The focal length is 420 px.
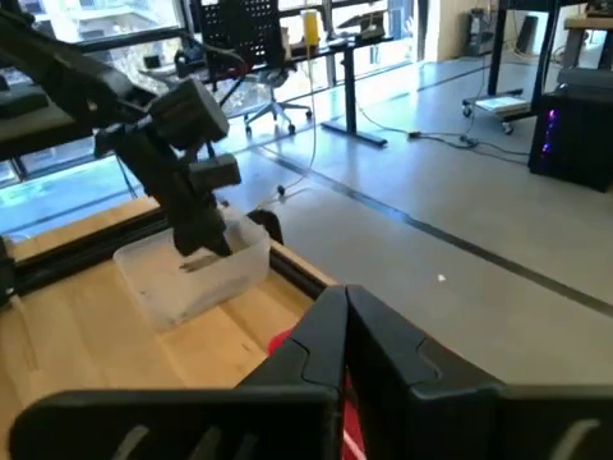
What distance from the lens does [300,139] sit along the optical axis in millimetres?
3539

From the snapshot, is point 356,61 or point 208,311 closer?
point 208,311

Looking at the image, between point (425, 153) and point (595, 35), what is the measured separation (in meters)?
1.376

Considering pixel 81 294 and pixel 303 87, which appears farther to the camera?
pixel 303 87

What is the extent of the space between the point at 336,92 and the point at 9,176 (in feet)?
9.706

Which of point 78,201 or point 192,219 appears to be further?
point 78,201

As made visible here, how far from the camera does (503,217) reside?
2.217m

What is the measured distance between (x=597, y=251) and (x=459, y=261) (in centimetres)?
63.8

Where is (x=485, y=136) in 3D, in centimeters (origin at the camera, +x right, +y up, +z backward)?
(139.0, 72.7, -318.4)

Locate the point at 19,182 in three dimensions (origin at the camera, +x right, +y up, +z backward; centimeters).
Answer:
(-223.7, 37.4, -322.0)

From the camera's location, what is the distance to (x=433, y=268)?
1910mm

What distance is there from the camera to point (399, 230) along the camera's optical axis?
7.250 ft

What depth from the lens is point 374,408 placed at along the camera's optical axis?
7.6 centimetres

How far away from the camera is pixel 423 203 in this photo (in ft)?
7.937

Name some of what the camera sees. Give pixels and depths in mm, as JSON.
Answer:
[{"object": "green bin", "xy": [342, 335], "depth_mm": 76}]

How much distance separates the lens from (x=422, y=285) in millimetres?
1822

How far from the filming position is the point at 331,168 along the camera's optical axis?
2.990 m

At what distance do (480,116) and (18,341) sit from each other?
3.726 meters
